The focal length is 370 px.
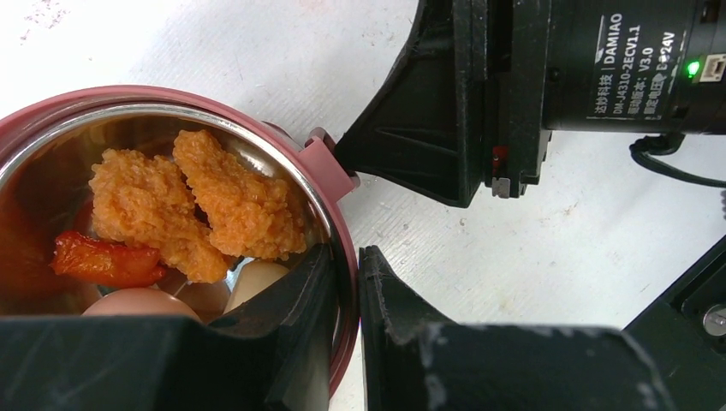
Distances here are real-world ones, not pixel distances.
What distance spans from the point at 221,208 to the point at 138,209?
32 mm

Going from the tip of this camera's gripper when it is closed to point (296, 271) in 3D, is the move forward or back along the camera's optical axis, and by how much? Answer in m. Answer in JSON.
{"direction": "back", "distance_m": 0.040}

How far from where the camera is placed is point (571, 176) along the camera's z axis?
0.980 ft

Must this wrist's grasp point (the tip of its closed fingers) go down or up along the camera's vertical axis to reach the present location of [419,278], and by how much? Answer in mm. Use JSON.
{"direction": "down", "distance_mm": 39}

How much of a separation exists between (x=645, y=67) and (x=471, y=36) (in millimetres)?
51

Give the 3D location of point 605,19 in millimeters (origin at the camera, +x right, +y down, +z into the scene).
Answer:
(72, -56, 108)

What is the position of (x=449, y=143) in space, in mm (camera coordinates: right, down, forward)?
(38, -28, 158)

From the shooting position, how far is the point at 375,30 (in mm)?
270

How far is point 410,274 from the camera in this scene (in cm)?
30.1

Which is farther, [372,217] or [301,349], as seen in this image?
[372,217]

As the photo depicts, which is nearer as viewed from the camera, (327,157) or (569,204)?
(327,157)

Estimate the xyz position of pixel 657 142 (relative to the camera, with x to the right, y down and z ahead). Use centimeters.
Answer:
(11.0, -2.5, 13.6)

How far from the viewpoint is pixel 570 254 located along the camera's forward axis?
30.9 centimetres

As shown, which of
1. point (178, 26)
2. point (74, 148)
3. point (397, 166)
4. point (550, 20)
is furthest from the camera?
point (178, 26)

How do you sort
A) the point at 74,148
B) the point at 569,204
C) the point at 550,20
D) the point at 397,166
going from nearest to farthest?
the point at 550,20, the point at 74,148, the point at 397,166, the point at 569,204

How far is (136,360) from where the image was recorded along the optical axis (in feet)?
0.101

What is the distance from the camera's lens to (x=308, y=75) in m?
0.271

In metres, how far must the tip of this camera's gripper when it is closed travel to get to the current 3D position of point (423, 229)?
0.156

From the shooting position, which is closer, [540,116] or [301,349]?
[301,349]

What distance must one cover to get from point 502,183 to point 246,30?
8.56 inches

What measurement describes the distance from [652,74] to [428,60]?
0.232 feet

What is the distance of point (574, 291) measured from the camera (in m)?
0.315

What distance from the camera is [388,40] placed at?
0.271 m

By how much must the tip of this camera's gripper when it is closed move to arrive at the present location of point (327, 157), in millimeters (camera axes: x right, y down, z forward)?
(-10, -41, 21)

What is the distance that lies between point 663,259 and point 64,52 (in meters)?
0.497

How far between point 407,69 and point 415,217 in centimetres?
16.2

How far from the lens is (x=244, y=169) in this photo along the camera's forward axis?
14.9 centimetres
